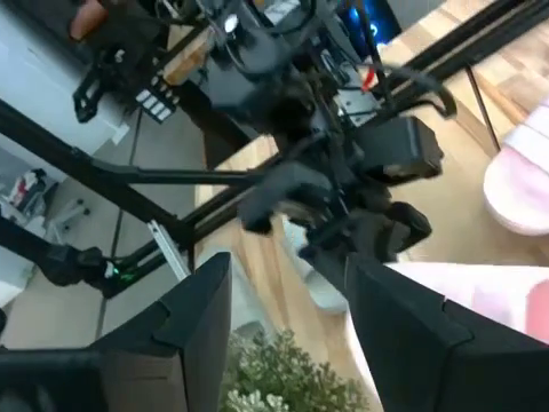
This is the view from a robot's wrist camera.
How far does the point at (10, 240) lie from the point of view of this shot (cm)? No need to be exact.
69 cm
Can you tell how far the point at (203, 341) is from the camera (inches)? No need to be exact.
3 in
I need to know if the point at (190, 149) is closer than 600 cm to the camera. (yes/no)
yes
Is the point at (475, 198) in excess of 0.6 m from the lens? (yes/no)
no
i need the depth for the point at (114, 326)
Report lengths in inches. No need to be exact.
89 in
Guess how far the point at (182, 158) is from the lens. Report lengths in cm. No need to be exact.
290 cm
